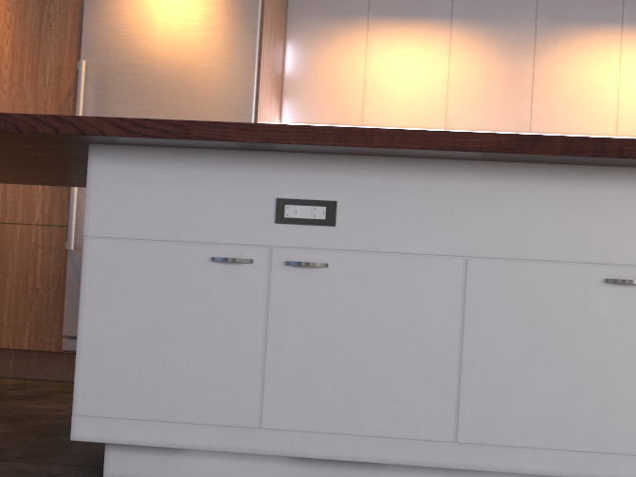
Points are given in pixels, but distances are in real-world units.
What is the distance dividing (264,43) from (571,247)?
282 centimetres

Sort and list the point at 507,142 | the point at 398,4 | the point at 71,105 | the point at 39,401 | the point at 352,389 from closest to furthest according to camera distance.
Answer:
the point at 507,142, the point at 352,389, the point at 39,401, the point at 71,105, the point at 398,4

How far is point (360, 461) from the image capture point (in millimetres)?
2166

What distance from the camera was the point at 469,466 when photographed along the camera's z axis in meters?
2.12

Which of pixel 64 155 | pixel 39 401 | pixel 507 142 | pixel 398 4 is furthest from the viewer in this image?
pixel 398 4

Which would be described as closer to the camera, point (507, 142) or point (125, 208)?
point (507, 142)

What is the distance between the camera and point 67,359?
460cm

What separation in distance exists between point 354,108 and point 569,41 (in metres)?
1.29

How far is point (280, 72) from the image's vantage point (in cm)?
495

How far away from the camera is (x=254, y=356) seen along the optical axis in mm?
2232

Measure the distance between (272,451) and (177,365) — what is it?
0.34 m

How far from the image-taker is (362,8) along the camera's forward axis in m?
5.00

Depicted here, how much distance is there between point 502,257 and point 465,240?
105 mm

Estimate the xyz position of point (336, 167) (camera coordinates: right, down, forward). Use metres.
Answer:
(0.05, -0.19, 2.24)

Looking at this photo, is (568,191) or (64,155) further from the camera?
(64,155)

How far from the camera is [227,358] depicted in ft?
7.36

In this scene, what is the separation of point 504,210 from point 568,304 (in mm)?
292

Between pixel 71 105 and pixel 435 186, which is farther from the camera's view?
pixel 71 105

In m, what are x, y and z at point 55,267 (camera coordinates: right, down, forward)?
(-1.39, 0.16, 4.59)

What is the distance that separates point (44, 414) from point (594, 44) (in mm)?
3500

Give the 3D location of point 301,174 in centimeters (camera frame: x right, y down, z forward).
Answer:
(-4, -17, 225)

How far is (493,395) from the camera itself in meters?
2.12

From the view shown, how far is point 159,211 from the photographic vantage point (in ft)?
7.56
